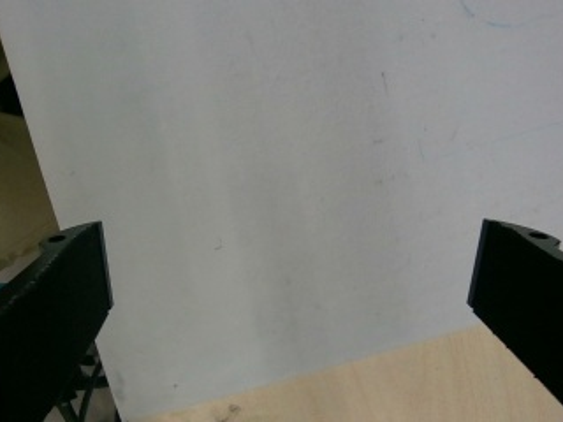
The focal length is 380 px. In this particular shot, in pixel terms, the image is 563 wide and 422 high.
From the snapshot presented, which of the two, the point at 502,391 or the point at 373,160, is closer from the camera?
the point at 373,160

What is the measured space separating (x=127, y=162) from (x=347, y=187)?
0.487ft

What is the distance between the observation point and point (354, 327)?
10.59 inches

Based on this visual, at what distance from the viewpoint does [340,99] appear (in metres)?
0.26

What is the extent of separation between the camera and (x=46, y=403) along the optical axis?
67 millimetres

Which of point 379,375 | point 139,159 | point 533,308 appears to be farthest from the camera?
point 379,375

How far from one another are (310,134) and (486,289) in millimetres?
177

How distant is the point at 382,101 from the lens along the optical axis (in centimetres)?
26.4

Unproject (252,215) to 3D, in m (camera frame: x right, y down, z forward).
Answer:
(-0.020, 0.003, 0.257)

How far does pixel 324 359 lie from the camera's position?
0.27 meters

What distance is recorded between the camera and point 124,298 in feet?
0.82

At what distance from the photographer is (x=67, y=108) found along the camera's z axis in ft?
0.79

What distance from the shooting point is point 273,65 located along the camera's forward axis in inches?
10.01

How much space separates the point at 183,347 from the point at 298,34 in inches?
8.84

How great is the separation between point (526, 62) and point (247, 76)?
0.625 ft

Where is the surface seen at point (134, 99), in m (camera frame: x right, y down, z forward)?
(-0.097, -0.074, 0.245)

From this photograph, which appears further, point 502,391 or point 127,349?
point 502,391

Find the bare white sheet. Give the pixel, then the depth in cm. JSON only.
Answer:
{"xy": [271, 176], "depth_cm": 25.8}
